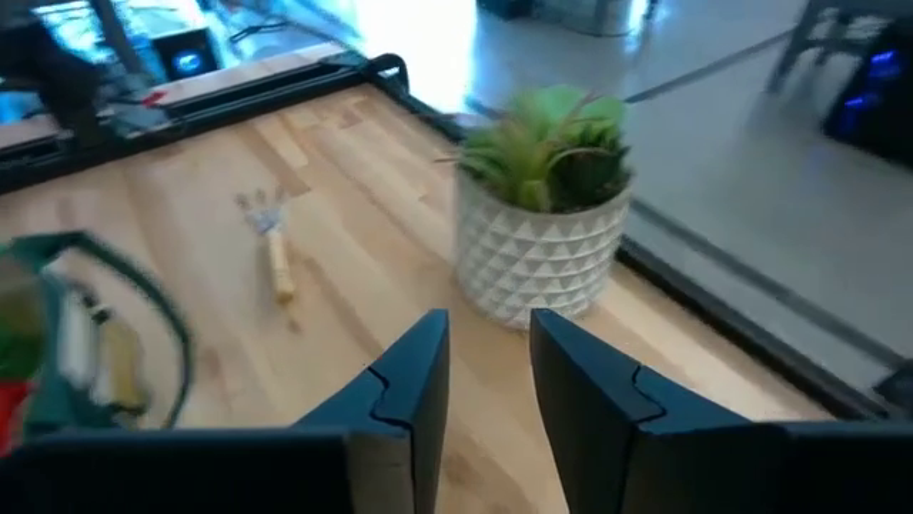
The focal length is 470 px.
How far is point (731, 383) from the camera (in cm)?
34.8
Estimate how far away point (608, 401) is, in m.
0.066
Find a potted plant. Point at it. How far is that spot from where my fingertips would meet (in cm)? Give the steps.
Where the fingertips would meet: pixel (498, 331), depth ≈ 10.9 cm
Potted plant: pixel (544, 172), depth ≈ 29.1 cm
Forward = object depth - fingertip depth = 29.1 - 10.9 = 18.2 cm
Right of the fingertips ≈ 4.6 cm
Down from the fingertips ≈ -6.9 cm
Total distance = √(forward² + right² + down²) = √(18.2² + 4.6² + (-6.9)²) = 20.0 cm
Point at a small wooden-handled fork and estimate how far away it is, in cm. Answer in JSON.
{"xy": [261, 212], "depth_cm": 49.1}
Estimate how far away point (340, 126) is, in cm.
61.8
